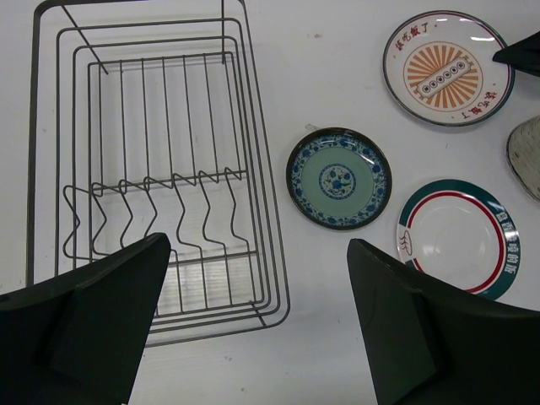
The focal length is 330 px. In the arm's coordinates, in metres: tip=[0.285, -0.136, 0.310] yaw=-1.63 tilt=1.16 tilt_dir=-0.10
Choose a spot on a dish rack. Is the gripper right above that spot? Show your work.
Dish rack: at (148, 143)
Where the gripper would land: (244, 280)
Gap right in the image ≈ -0.141 m
Gap up in the image ≈ 0.190 m
Image right, in the arm's axes = (cos(yaw), sin(yaw)) = (cos(-1.63), sin(-1.63)) = (-0.059, -0.998)
Image up, in the arm's axes = (-sin(yaw), cos(yaw)) = (0.998, -0.059)
Move = gap right · image right + gap up · image up = -0.141 · (-0.059, -0.998) + 0.190 · (0.998, -0.059) = (0.198, 0.130) m
Target = tip + move = (0.285, -0.136) + (0.198, 0.130) = (0.483, -0.006) m
Length of the move = √(0.198² + 0.130²) = 0.237 m
Lined up (within 0.02 m)? 0.237 ≥ 0.02, so no
